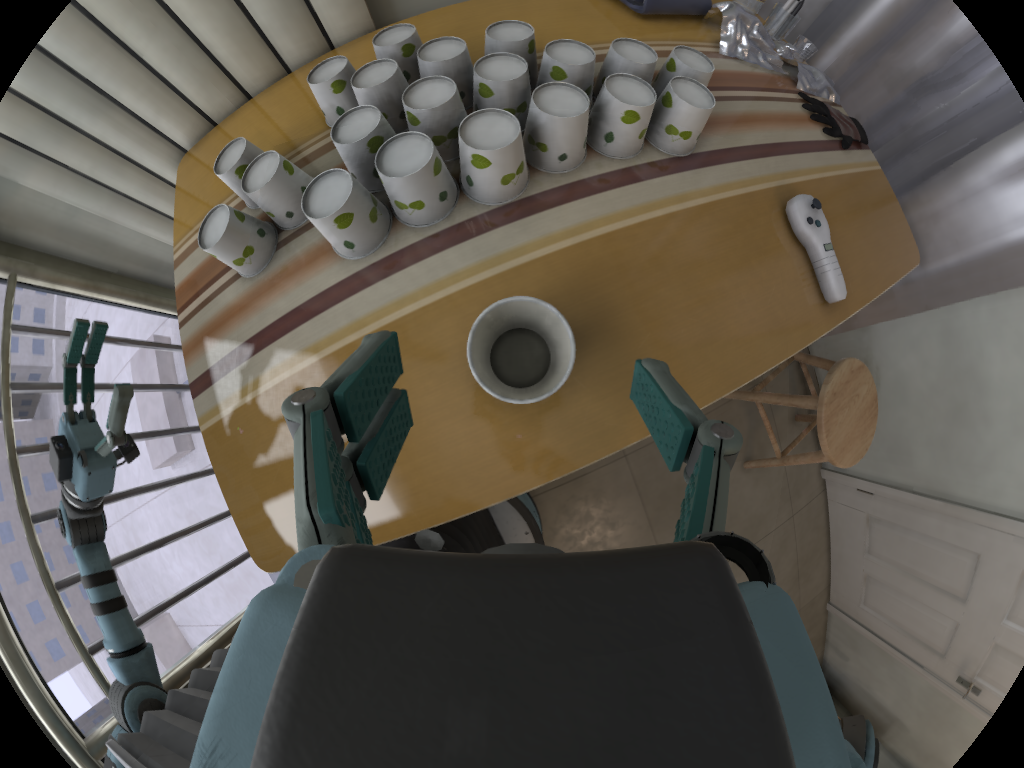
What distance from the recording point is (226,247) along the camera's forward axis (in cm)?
25.7

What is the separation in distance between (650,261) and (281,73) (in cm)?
63.9

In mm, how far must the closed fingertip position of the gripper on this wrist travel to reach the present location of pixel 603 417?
202

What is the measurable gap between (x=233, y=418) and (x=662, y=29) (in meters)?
0.829

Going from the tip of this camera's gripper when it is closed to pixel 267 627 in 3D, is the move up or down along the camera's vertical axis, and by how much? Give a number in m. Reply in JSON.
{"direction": "down", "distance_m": 0.029}

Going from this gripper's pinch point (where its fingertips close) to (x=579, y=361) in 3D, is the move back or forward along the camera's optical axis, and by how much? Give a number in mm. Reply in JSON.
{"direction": "forward", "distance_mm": 183}

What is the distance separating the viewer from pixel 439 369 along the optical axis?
318 mm

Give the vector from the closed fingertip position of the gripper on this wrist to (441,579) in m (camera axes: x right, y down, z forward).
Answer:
(-0.007, 0.010, -0.113)

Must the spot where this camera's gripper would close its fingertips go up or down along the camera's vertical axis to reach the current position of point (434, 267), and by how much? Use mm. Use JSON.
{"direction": "up", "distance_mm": 114}

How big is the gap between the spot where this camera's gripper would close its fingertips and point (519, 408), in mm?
185

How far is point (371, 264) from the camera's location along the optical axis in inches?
12.59

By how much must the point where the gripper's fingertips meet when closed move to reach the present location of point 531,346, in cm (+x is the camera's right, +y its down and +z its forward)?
(1.4, -3.5, 17.1)

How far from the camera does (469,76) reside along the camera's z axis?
0.911 feet

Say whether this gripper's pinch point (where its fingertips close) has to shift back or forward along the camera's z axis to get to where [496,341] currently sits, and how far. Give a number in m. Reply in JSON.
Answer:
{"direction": "forward", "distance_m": 0.171}

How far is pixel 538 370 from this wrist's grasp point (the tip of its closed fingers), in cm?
17.3

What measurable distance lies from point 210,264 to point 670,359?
564 millimetres

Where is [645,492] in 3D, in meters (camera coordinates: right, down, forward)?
(0.436, 0.355, 1.058)

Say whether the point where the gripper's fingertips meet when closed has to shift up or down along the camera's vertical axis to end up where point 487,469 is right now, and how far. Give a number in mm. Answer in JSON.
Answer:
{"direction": "down", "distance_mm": 76}

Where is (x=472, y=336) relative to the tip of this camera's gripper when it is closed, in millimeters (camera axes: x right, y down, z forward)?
(-29, -35, 100)

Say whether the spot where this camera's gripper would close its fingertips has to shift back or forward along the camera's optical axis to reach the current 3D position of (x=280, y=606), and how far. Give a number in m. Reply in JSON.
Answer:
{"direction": "back", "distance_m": 0.099}
